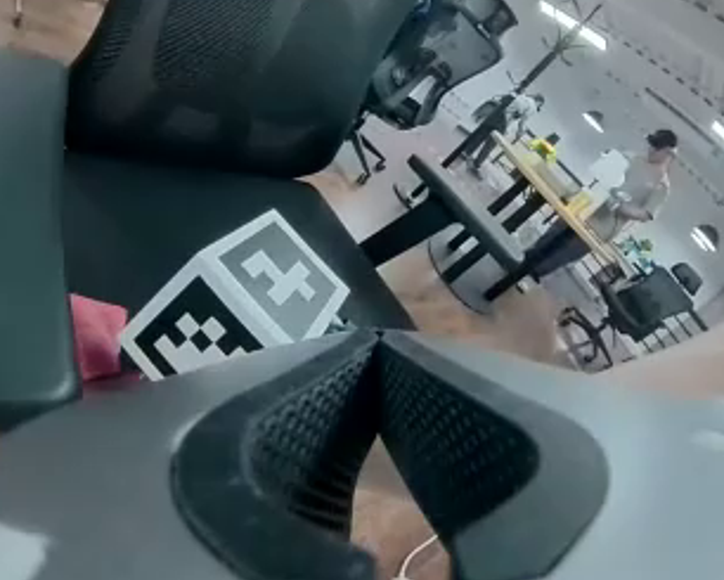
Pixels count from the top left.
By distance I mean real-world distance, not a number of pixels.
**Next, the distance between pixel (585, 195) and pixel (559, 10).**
3.10 meters.

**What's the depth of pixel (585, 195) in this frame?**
1.31 meters.

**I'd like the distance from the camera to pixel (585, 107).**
3.50 meters.

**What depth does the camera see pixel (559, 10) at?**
2.71 meters.

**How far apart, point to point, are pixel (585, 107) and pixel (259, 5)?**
4.63 meters.

